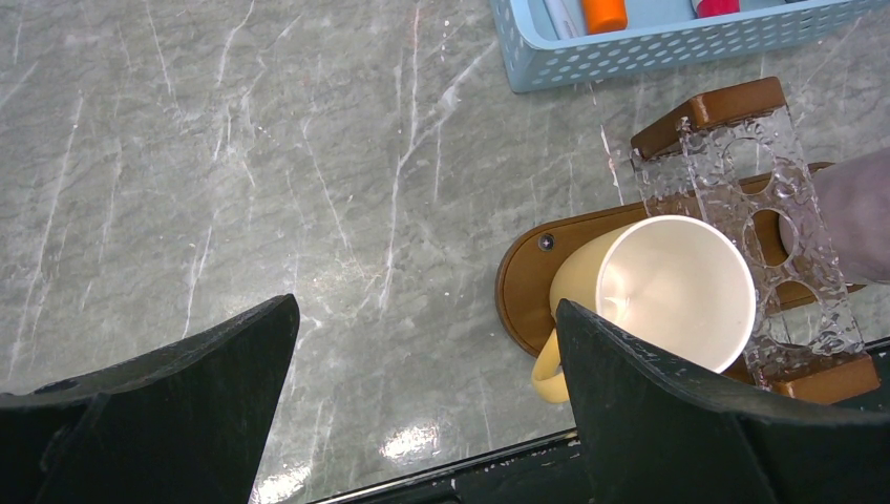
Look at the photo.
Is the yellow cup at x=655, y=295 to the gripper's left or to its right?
right
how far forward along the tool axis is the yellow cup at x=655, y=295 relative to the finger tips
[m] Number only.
0.081
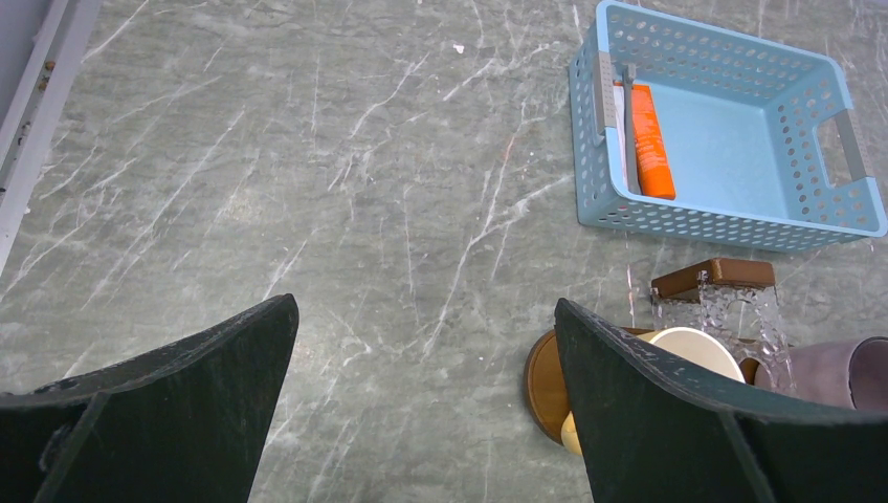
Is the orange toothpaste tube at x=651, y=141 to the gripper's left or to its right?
right
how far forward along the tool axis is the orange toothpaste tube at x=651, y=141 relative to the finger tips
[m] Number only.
0.302
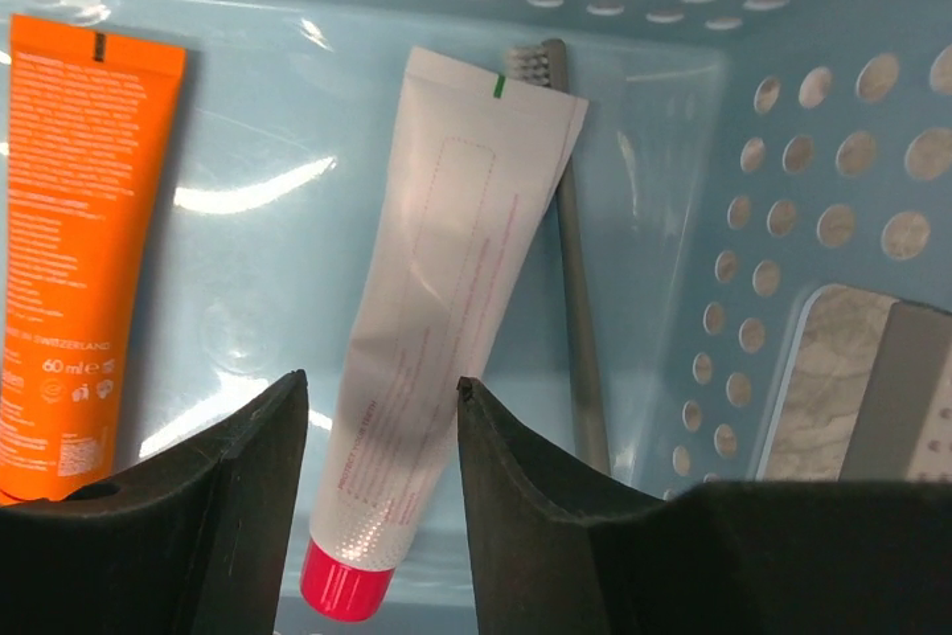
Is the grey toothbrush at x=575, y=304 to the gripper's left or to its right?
right
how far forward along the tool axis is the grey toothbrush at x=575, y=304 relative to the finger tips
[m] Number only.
0.035
